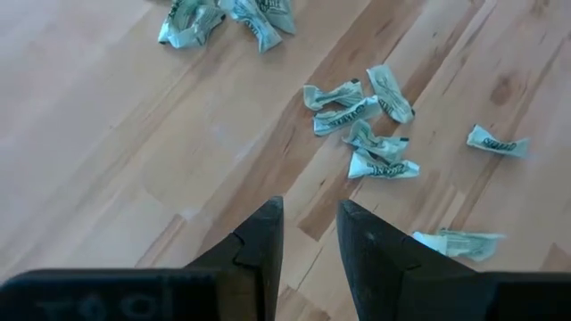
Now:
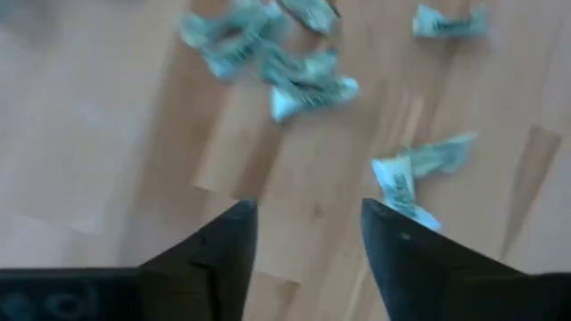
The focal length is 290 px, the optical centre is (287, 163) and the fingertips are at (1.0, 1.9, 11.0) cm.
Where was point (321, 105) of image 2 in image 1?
[386, 175]
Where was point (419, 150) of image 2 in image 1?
[455, 234]
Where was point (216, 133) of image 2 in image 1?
[303, 173]
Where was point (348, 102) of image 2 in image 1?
[406, 179]
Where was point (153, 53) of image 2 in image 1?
[277, 102]
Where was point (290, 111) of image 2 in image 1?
[360, 173]
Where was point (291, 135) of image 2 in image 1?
[356, 191]
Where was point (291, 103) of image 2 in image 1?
[363, 167]
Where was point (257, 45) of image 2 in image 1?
[352, 117]
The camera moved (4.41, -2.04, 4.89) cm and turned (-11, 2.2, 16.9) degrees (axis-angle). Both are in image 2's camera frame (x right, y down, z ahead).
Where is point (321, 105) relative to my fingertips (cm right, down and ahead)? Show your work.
Match in image 1: (386, 175)
Lens distortion: small
With the camera's turn undone = (386, 175) rotated by (11, -2.2, -16.9) degrees = (367, 92)
Shift in x = 367 − 321 = 46 px
Pixels from centre = 367 − 287 = 80 px
Depth = (focal length × move right − pixels from centre × move ahead) / shift = (290 × 4.41 − 80 × 4.89) / 46 = (1278.9 − 391.2) / 46 = 887.7 / 46 = 19.3 cm
Right of the camera = (x − centre x) × depth / focal length = (321 − 287) × 19.3 / 290 = 2.3 cm
Down from the camera = (y − centre y) × depth / focal length = (105 − 163) × 19.3 / 290 = -3.9 cm
From the fingertips = (right, down, depth) − fingertips = (2.3, -3.9, 19.3) − (1.0, 1.9, 11.0) = (1.3, -5.8, 8.3) cm
If I closed now, would that point be between the fingertips? no
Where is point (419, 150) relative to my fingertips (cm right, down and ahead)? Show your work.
Match in image 1: (455, 234)
Lens distortion: small
With the camera's turn undone = (455, 234) rotated by (11, -2.2, -16.9) degrees = (444, 129)
Shift in x = 444 − 419 = 25 px
Pixels from centre = 444 − 287 = 157 px
Depth = (focal length × move right − pixels from centre × move ahead) / shift = (290 × 4.41 − 157 × 4.89) / 25 = (1278.9 − 767.73) / 25 = 511.17 / 25 = 20.4 cm
Right of the camera = (x − centre x) × depth / focal length = (419 − 287) × 20.4 / 290 = 9.3 cm
Down from the camera = (y − centre y) × depth / focal length = (150 − 163) × 20.4 / 290 = -0.9 cm
From the fingertips = (right, down, depth) − fingertips = (9.3, -0.9, 20.4) − (1.0, 1.9, 11.0) = (8.3, -2.8, 9.4) cm
If I closed now, would that point be between the fingertips? no
